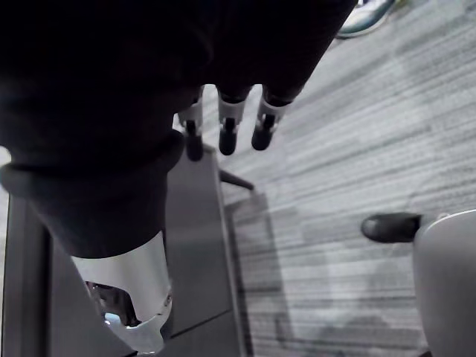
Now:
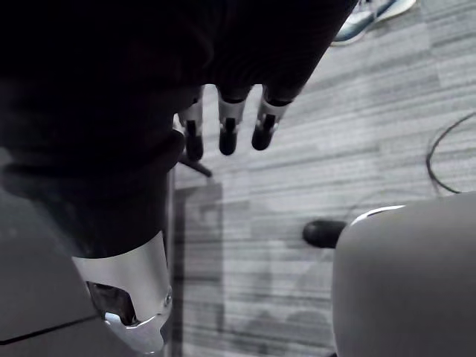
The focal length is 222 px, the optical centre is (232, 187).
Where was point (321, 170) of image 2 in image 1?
[369, 162]
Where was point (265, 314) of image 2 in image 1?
[335, 320]
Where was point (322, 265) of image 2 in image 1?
[390, 261]
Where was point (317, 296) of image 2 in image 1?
[391, 295]
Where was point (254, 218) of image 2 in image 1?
[305, 222]
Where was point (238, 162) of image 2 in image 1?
[277, 170]
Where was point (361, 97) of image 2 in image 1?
[398, 79]
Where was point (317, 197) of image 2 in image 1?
[369, 191]
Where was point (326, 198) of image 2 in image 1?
[381, 191]
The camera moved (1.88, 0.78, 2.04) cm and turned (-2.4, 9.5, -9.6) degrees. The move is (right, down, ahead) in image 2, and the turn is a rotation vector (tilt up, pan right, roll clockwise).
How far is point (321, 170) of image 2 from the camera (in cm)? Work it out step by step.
Match in image 1: (369, 162)
Lens distortion: small
Corrected for the turn = (369, 162) rotated by (2.4, -9.5, 9.6) degrees = (326, 174)
Parallax in x = 326 - 321 = 5 px, too small to triangulate
Estimated depth ≈ 58.5 cm
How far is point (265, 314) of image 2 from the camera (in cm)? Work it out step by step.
Match in image 1: (335, 320)
Lens distortion: small
Corrected for the turn = (335, 320) rotated by (2.4, -9.5, 9.6) degrees = (271, 312)
Parallax in x = 271 - 265 = 6 px, too small to triangulate
Estimated depth ≈ 58.6 cm
